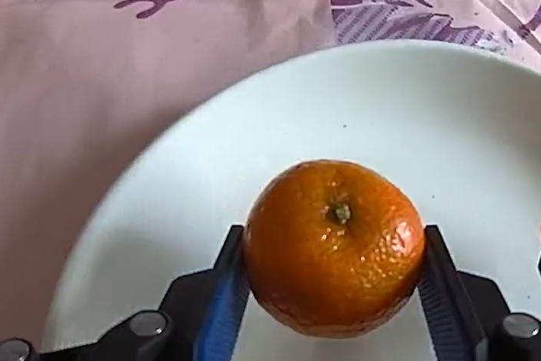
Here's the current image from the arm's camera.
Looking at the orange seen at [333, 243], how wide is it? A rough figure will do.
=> 4 cm
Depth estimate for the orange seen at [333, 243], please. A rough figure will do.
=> 10 cm
